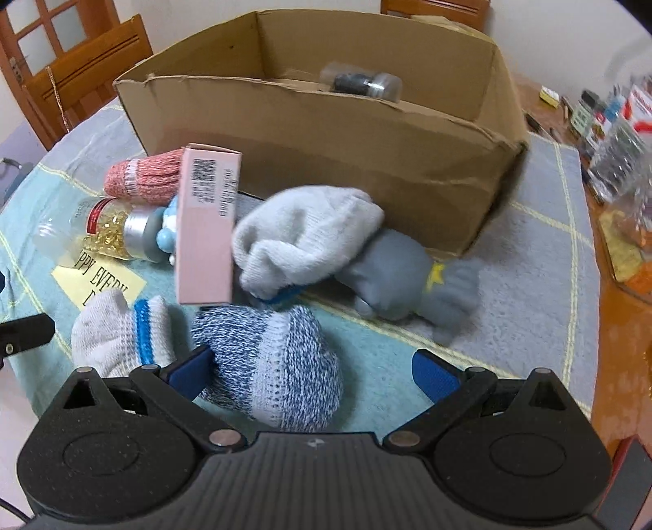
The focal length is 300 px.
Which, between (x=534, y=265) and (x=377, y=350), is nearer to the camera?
(x=377, y=350)

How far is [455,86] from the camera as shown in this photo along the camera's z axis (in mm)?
250

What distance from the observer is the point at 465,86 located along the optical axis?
0.243 metres

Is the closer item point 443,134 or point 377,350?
point 443,134

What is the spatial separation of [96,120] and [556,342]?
648 mm

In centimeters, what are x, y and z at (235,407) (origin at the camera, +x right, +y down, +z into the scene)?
(-3.8, 6.0, 13.0)

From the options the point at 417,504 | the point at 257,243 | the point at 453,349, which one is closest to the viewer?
the point at 417,504

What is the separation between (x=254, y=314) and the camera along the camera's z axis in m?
0.141

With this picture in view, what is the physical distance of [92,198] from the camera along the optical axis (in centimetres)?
18.7

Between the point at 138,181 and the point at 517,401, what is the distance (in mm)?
236

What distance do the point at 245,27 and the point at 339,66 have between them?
0.430 ft

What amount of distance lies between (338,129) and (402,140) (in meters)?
0.032

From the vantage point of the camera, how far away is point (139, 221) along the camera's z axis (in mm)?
172

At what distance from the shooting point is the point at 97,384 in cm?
6.7

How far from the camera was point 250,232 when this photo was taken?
0.143m

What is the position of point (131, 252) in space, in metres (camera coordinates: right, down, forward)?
(-0.128, -0.019, 0.180)

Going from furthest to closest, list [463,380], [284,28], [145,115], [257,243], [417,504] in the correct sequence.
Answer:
[284,28]
[145,115]
[257,243]
[463,380]
[417,504]

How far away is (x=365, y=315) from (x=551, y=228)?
0.195 m

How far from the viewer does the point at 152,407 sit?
0.068 m

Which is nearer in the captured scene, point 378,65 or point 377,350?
point 377,350

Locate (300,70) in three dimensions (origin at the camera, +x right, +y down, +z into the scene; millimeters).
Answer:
(-21, -264, 316)

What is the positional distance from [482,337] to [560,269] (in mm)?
102

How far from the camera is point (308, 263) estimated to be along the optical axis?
131 millimetres
